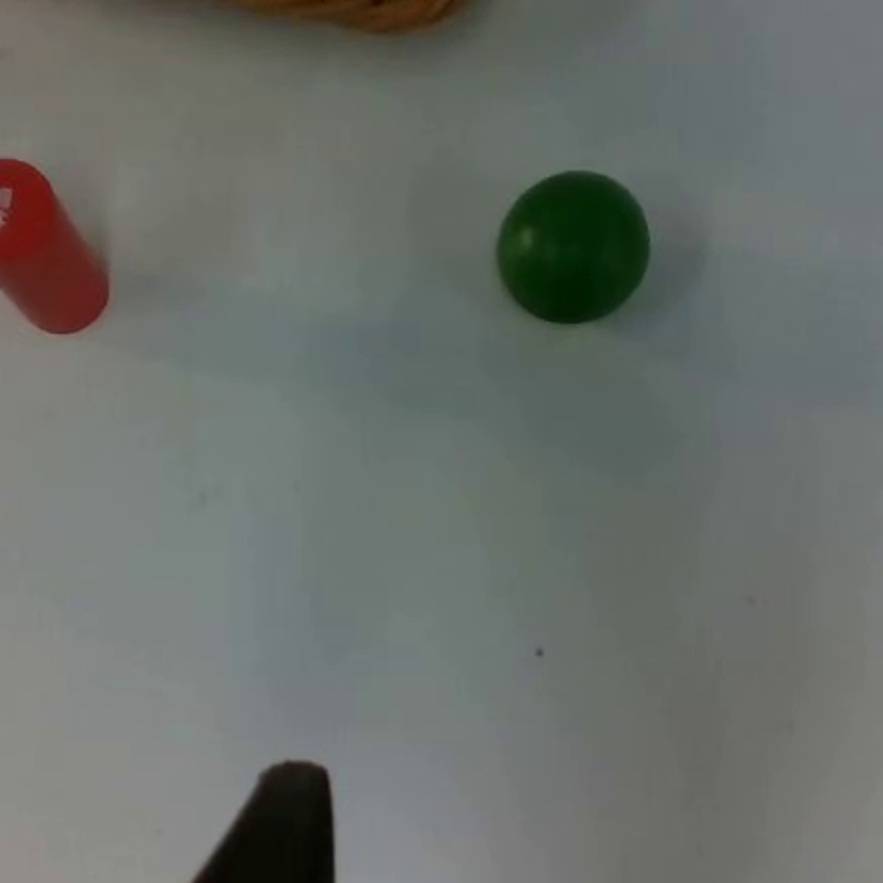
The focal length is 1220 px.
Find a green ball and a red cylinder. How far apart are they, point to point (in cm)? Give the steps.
Green ball: pixel (572, 246), depth: about 35.0 cm
Red cylinder: pixel (27, 246), depth: about 33.3 cm
Gap in the image plane: about 15.0 cm
Depth gap = 35.0 - 33.3 = 1.7 cm
Distance = sqrt(gap in the image plane^2 + depth gap^2) = sqrt(15.0^2 + 1.7^2) = 15.1 cm
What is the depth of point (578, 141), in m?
0.395
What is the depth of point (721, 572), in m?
0.365
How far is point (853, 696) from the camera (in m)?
0.356
